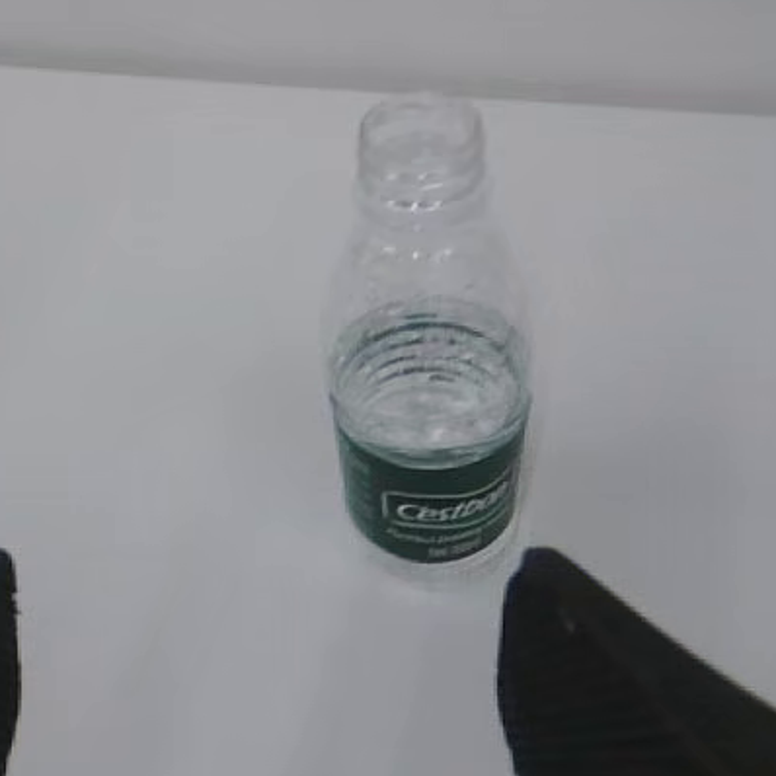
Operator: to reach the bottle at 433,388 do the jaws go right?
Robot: yep
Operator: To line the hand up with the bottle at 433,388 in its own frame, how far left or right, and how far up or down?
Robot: 5.3 cm right, 3.7 cm down
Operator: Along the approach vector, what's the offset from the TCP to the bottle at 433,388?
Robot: 13.8 cm
